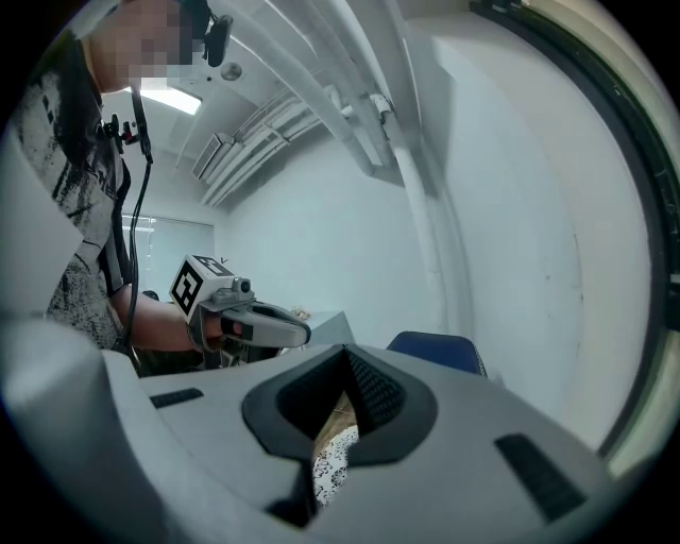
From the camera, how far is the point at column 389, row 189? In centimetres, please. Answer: I'd estimate 129.1 cm.
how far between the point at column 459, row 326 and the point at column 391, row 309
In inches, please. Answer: Roughly 21.6 in in a straight line.
